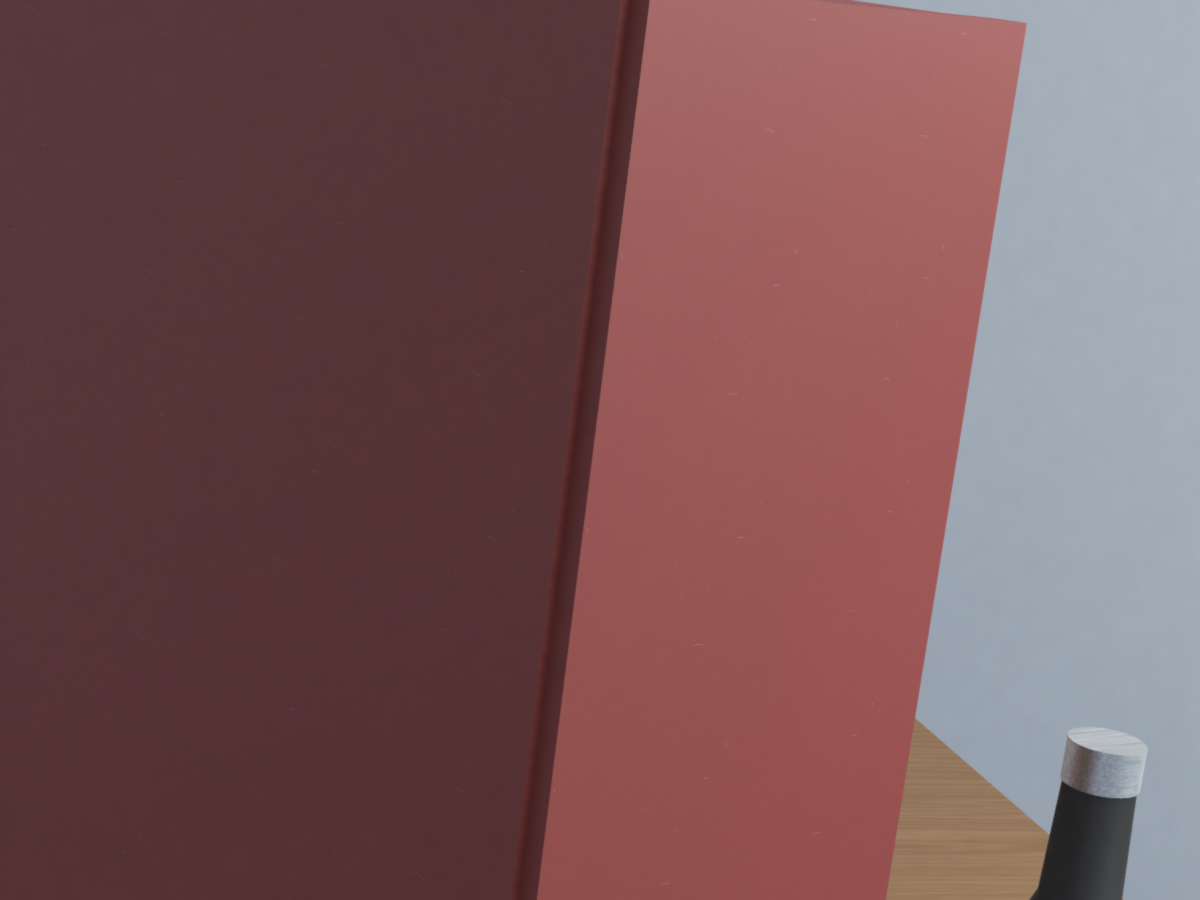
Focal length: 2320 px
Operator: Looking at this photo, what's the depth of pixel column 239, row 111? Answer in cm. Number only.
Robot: 69
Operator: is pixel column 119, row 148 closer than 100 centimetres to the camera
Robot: yes
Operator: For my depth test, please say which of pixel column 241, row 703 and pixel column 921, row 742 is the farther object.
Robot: pixel column 921, row 742
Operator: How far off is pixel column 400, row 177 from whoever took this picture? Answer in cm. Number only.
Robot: 64
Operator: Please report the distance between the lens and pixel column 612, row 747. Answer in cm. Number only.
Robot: 64
